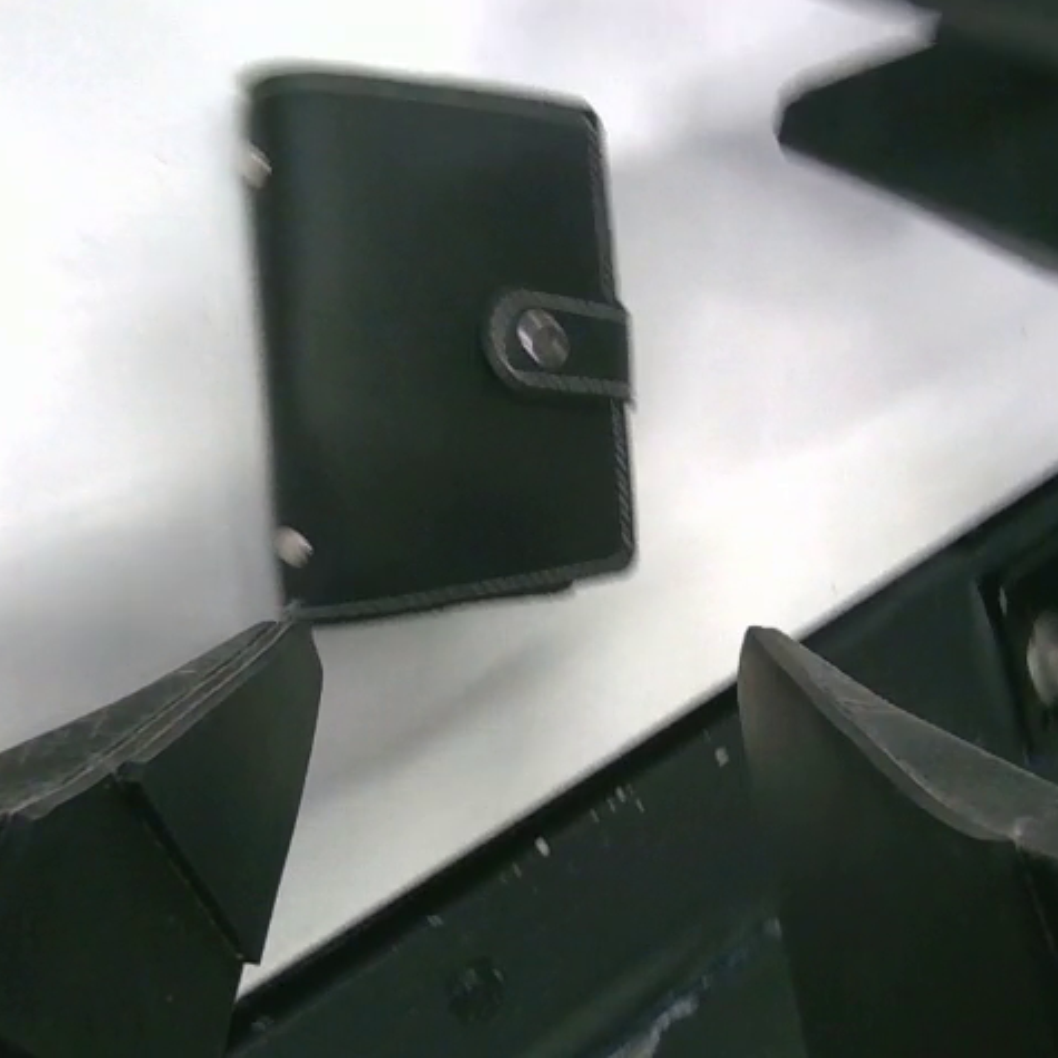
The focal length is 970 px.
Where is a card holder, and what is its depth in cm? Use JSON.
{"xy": [446, 344], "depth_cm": 19.2}
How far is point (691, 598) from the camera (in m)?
0.250
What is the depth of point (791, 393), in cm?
26.6
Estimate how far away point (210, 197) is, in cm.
18.3
